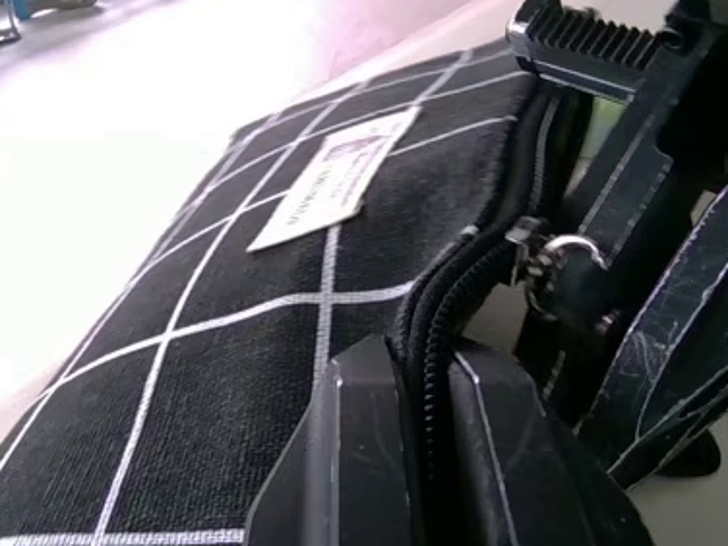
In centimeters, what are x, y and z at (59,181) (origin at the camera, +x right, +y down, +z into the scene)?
(-10.9, -3.3, 27.4)

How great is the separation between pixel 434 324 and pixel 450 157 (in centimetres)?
5.2

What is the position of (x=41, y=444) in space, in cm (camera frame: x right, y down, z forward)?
(-5.8, 3.1, 13.3)

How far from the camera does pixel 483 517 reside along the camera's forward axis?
2.54 inches

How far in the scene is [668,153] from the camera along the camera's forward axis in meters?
0.113

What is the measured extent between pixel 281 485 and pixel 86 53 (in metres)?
0.375

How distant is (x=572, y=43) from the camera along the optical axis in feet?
0.425

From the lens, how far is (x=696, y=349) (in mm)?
95

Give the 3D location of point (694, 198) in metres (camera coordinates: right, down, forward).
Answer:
(0.050, -0.011, 0.116)

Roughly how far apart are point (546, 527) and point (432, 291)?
0.053m

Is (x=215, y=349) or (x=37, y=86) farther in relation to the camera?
(x=37, y=86)

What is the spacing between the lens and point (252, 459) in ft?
0.343

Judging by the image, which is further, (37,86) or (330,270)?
(37,86)

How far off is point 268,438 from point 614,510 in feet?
0.180

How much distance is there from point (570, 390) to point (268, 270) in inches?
2.43

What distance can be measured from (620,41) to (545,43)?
0.040 feet

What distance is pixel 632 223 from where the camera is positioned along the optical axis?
0.355ft

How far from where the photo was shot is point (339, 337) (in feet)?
0.391

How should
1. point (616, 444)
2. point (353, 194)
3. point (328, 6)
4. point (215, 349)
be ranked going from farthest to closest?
point (328, 6) > point (353, 194) > point (215, 349) > point (616, 444)

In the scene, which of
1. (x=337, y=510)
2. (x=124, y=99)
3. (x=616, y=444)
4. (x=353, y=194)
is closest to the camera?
(x=337, y=510)

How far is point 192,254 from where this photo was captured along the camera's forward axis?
0.552ft

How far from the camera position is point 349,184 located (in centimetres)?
15.7

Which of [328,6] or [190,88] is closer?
[190,88]
